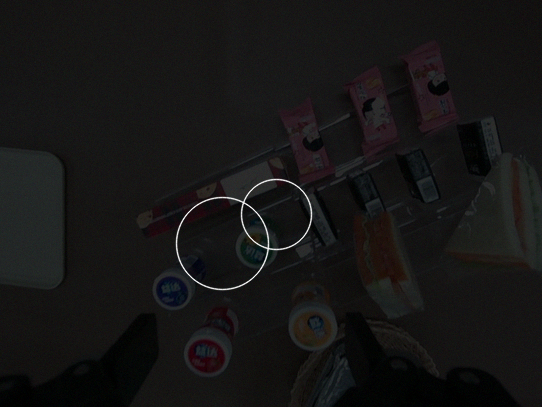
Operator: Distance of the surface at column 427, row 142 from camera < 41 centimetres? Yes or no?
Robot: No
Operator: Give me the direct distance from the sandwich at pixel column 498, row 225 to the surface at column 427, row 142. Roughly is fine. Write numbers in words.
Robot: Twenty-four centimetres
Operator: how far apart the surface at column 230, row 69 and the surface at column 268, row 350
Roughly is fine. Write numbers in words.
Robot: Fifty-two centimetres
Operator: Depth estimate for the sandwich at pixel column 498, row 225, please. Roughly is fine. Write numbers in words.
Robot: Thirty-four centimetres
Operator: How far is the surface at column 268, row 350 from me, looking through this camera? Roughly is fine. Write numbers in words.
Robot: Sixty-three centimetres
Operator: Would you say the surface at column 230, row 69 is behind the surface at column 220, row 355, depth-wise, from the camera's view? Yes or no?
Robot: Yes
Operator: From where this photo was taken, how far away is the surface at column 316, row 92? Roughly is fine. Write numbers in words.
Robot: Fifty-five centimetres
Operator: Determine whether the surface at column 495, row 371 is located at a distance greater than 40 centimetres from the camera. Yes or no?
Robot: Yes
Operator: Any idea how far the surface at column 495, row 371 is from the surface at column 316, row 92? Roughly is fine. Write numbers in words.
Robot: Sixty centimetres
